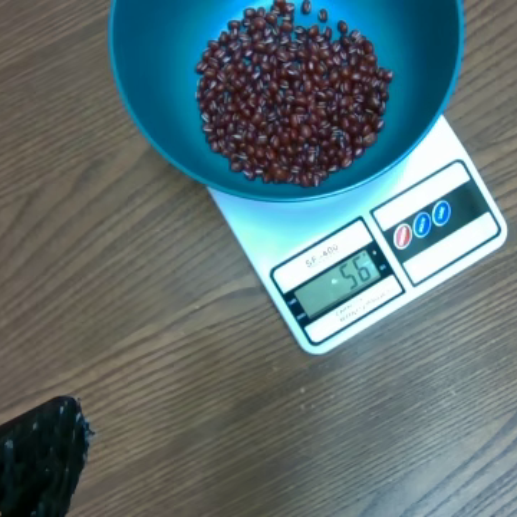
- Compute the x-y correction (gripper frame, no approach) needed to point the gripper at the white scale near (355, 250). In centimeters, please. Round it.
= right by 3 and down by 5
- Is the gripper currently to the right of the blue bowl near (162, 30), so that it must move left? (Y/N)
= Y
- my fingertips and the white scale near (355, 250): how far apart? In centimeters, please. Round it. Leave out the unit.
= 20
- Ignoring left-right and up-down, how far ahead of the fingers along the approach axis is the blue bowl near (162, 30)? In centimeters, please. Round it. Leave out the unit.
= 21
